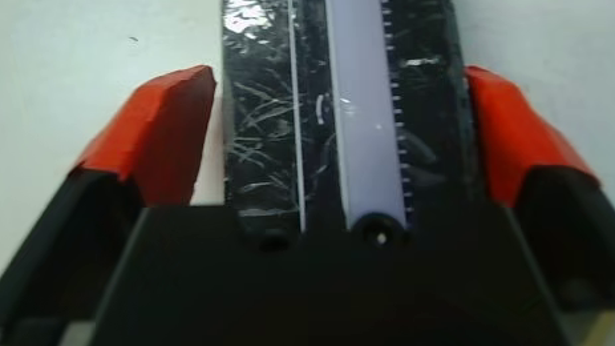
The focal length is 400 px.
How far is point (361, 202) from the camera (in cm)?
9.0
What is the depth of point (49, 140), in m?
0.144
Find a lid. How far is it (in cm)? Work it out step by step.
Pixel: (339, 73)
Opposite edges: (225, 74), (460, 48)
Size in the image = √((460 − 225)² + (74 − 48)²) = 236 px
Physical size ≈ 6.0 cm
Depth = focal length × physical size ÷ size in the image = 400 × 6.0 ÷ 236 = 10.2 cm
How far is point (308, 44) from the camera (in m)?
0.103
